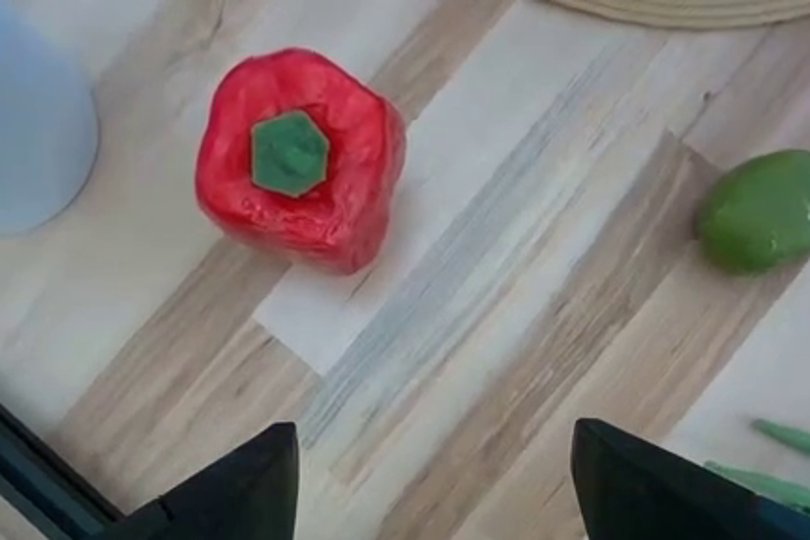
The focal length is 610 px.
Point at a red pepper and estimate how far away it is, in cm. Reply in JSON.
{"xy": [304, 143], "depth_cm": 19.9}
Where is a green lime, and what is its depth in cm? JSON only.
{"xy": [775, 207], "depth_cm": 22.9}
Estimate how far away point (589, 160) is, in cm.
27.0
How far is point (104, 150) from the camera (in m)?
0.280
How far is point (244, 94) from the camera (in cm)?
20.3
